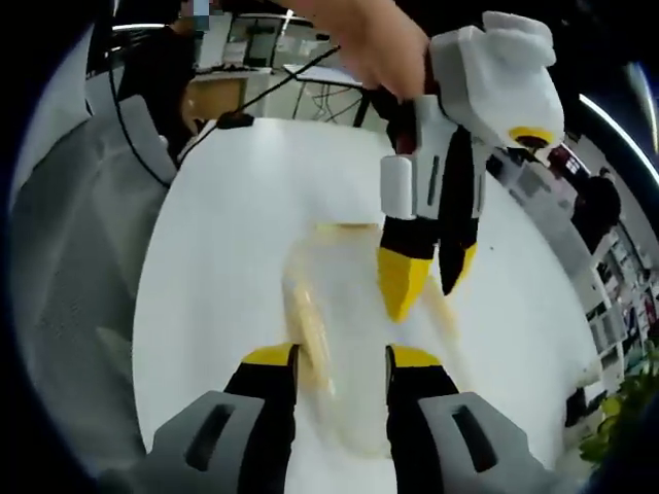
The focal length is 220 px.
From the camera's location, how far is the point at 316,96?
820 mm

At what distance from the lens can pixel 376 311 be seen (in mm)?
224

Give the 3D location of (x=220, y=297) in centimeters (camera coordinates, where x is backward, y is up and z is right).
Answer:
(-18.6, -4.6, -11.4)

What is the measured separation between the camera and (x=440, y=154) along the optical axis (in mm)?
100

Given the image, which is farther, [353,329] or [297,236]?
[297,236]

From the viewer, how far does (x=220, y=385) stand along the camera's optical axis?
0.14 m

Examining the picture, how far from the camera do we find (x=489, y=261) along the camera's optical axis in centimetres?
34.8

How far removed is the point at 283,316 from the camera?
0.637 feet

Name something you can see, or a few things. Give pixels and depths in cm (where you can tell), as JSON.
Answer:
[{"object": "container", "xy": [350, 310], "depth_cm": 21.7}, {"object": "grey chair", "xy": [62, 258]}, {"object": "yellow latch", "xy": [308, 321], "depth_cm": 19.8}]

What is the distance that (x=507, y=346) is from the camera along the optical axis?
23.3cm

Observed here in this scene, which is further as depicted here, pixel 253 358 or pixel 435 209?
pixel 435 209

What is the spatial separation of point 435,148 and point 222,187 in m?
0.29

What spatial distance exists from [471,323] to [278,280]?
0.25 m

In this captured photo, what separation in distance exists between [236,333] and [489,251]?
17.82 inches

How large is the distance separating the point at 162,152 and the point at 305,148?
0.940ft

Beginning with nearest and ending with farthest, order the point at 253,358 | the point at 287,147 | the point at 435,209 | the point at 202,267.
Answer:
the point at 253,358
the point at 435,209
the point at 202,267
the point at 287,147

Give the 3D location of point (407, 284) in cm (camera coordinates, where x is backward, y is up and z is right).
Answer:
(-11.6, -1.9, 3.8)

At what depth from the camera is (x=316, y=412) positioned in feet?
0.48
